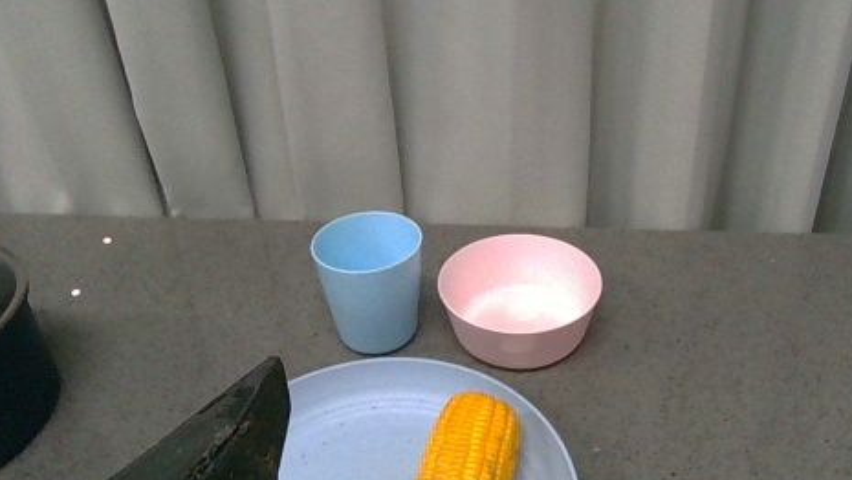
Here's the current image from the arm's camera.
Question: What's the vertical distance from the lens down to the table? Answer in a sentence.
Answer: The camera is 14.2 inches above the table.

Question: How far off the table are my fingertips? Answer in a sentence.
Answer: The tool tip's height over the table is 11.5 inches.

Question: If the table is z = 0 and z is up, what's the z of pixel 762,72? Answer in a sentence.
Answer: Measured up from the table, pixel 762,72 is at 5.6 inches.

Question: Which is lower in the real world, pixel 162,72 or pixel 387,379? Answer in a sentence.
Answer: Of pixel 162,72 and pixel 387,379, pixel 387,379 is lower.

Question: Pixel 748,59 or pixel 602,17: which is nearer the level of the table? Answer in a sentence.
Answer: Of pixel 748,59 and pixel 602,17, pixel 748,59 is lower.

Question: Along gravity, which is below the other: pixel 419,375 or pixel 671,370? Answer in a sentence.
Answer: The one that's lower is pixel 671,370.

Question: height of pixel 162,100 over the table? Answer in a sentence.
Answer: Measured up from the table, pixel 162,100 is at 5.2 inches.

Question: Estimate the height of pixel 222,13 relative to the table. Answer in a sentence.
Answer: Relative to the table, the height of pixel 222,13 is 7.8 inches.

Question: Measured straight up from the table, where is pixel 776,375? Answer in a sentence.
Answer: Measured up from the table, pixel 776,375 is at 0.0 inches.

